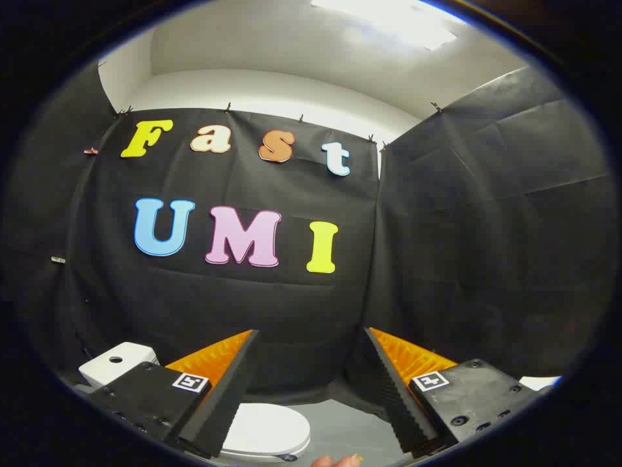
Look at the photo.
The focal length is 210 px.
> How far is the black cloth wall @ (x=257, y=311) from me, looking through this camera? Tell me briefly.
3.1ft from the camera.
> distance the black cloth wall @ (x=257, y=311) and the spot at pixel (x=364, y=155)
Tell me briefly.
It comes to 4.5ft.
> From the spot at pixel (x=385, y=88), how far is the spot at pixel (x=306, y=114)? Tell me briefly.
4.5ft
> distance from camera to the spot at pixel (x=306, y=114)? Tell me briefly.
It's about 4.6ft away.
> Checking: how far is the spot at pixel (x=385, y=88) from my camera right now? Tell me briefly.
Around 6.0ft.
